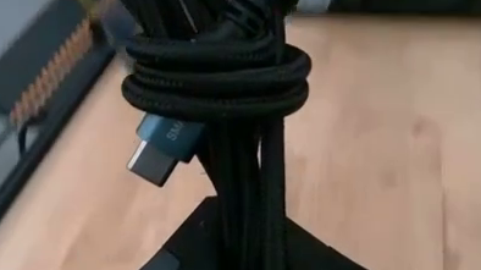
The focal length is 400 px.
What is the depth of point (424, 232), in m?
0.389
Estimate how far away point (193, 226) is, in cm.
8.6
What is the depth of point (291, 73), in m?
0.074
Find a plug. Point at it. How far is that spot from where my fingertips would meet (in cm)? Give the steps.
Where the fingertips would meet: at (233, 221), depth ≈ 11.0 cm
Plug: at (167, 135), depth ≈ 8.3 cm
Forward = object depth − fingertip depth = 8.3 − 11.0 = -2.7 cm
Right of the fingertips ≈ -1.6 cm
Down from the fingertips ≈ -2.3 cm
Total distance = √(forward² + right² + down²) = √((-2.7)² + (-1.6)² + (-2.3)²) = 3.9 cm
